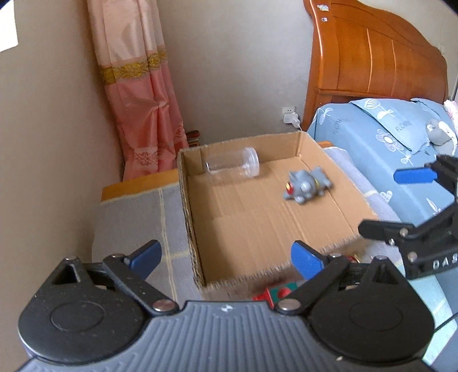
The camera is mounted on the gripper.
By true physical size, the smaller of the grey figurine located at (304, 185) and the cardboard box located at (242, 227) is the grey figurine.
Since the cardboard box located at (242, 227) won't move, the wooden headboard located at (368, 52) must go to the left in the image to meet it.
Toward the wooden headboard located at (368, 52), the grey figurine must move in the image in this vertical direction: up.
the wooden headboard located at (368, 52) is the destination; in depth from the camera, the grey figurine goes farther
Along the image's vertical axis, the cardboard box located at (242, 227) is displaced from the wooden headboard located at (368, 52) in this direction: down.
